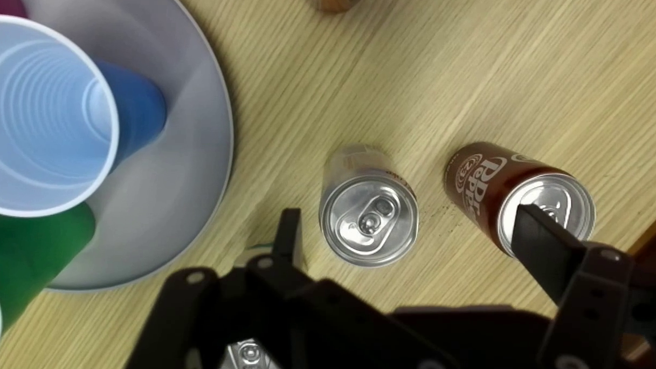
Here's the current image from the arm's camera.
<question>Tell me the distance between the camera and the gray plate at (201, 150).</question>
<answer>approx. 0.309 m</answer>
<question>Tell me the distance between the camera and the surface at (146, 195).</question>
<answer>approx. 0.320 m</answer>
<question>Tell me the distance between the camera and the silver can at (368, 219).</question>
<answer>approx. 0.216 m</answer>
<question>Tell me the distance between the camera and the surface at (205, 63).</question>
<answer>approx. 0.293 m</answer>
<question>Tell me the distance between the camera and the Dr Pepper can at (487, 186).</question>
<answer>approx. 0.236 m</answer>
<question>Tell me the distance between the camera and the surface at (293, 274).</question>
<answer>approx. 0.111 m</answer>
